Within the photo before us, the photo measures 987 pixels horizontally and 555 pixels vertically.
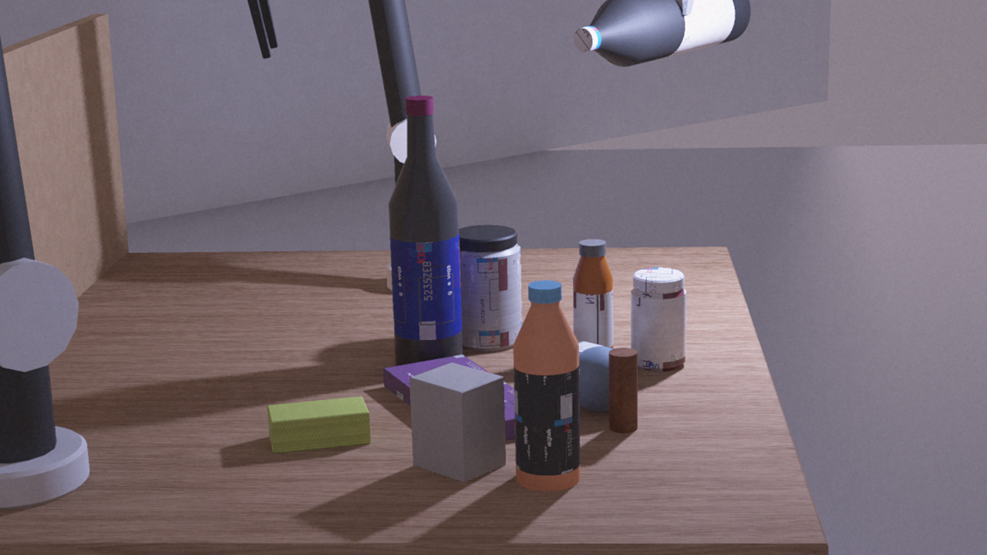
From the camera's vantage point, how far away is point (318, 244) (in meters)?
4.842

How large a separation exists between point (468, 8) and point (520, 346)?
4.520m

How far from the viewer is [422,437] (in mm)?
1501

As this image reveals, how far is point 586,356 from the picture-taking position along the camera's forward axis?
1625mm

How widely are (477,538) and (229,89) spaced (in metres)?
4.122

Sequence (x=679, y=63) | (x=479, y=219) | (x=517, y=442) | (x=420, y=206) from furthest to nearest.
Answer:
(x=679, y=63)
(x=479, y=219)
(x=420, y=206)
(x=517, y=442)

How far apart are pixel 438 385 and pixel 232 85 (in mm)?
3988

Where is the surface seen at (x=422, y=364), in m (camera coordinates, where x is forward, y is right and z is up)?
(1.739, -0.077, -0.095)

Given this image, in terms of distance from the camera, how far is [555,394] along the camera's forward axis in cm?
142.8

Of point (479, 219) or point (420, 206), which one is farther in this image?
point (479, 219)

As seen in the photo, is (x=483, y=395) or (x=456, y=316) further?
(x=456, y=316)

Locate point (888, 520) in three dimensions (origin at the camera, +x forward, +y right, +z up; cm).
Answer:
(283.2, 69.5, -42.8)

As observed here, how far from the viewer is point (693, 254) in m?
2.240

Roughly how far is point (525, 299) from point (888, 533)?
41.77 inches

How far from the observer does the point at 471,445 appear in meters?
1.473

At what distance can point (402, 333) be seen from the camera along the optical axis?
1.772m

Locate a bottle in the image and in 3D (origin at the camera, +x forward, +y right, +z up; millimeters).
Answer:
(660, 28), at (2000, 207, 309)

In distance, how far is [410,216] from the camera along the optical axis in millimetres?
1727
